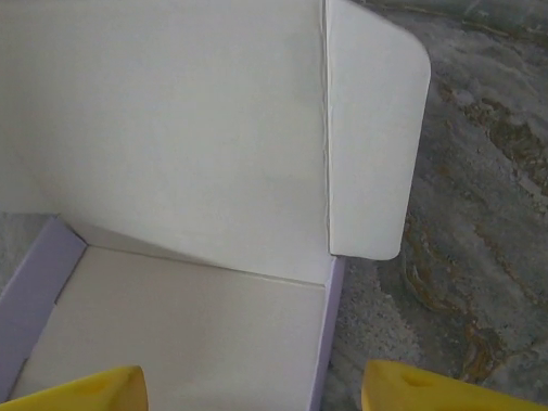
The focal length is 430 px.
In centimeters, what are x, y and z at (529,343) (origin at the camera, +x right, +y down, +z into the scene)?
(13.9, 7.6, 23.5)

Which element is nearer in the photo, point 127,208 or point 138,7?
point 138,7

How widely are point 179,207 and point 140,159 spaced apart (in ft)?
0.12

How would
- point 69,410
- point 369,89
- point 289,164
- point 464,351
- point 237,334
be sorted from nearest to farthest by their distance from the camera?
point 69,410 < point 369,89 < point 289,164 < point 464,351 < point 237,334

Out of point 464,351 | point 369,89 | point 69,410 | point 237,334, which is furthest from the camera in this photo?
point 237,334

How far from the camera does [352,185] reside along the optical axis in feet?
0.61

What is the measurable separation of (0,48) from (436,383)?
8.55 inches

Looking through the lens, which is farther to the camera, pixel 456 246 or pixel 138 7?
pixel 456 246

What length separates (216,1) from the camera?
15.0cm

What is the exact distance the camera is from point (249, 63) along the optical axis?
0.532ft

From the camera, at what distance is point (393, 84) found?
0.15 meters

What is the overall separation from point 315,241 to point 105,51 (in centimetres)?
13.7

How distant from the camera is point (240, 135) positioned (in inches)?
7.44

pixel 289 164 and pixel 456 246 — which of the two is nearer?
pixel 289 164

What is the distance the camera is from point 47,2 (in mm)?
167

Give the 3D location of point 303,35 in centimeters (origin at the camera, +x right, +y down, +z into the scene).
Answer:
(1.0, -5.9, 15.0)

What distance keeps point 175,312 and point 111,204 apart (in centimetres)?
8.4

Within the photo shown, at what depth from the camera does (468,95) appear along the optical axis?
32.0 cm

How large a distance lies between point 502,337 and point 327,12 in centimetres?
20.0

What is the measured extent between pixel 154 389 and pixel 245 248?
0.351 ft

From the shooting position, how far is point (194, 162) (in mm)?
209

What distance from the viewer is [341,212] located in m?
0.20

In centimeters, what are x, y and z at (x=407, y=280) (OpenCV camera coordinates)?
(8.2, 4.6, 26.3)
